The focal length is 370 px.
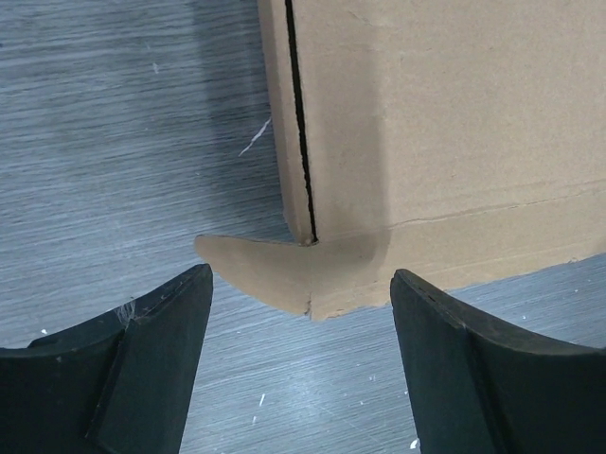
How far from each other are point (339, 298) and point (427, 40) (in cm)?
10.9

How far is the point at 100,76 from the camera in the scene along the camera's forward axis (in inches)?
6.68

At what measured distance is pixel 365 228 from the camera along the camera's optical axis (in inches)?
6.04

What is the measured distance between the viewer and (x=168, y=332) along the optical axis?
103 mm

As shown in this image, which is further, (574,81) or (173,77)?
(173,77)

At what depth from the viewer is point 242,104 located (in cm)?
18.6

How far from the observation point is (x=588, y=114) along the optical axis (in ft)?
0.516

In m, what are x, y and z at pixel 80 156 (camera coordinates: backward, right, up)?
(-0.179, -0.108, 0.035)

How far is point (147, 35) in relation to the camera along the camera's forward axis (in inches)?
6.61

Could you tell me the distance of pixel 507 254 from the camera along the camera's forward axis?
0.175 meters

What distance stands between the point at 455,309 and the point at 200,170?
14.3 centimetres

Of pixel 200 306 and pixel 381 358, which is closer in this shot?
pixel 200 306

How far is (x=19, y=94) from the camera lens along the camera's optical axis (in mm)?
166

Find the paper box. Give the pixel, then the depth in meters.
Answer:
(454,113), 0.145 meters

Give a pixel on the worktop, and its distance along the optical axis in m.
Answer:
[115,142], 0.180 m

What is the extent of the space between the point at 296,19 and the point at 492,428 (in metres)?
0.126

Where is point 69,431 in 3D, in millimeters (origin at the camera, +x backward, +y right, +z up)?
(-65, -41, -36)

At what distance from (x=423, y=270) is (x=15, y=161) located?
7.79 inches

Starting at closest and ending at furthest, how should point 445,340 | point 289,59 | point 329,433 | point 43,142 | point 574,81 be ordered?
point 445,340
point 289,59
point 574,81
point 43,142
point 329,433
